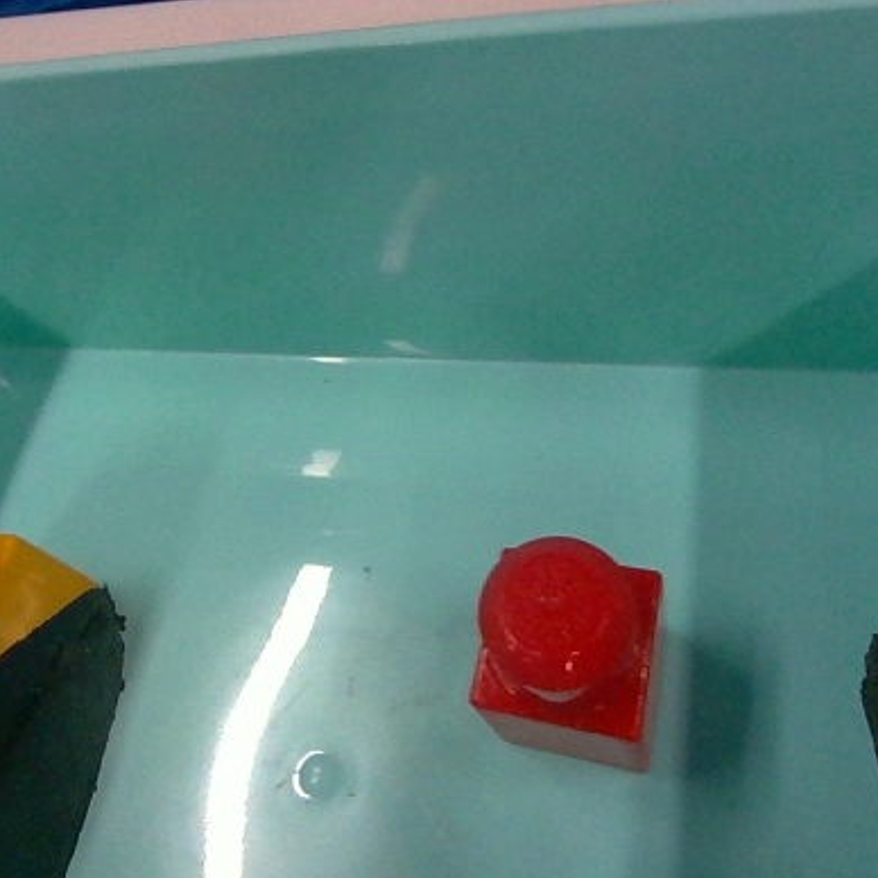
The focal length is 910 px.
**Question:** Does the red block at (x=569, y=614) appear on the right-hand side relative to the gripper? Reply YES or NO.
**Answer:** YES

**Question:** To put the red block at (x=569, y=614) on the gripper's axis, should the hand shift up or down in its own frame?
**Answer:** down

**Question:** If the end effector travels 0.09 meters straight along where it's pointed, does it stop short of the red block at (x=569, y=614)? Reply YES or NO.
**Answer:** NO

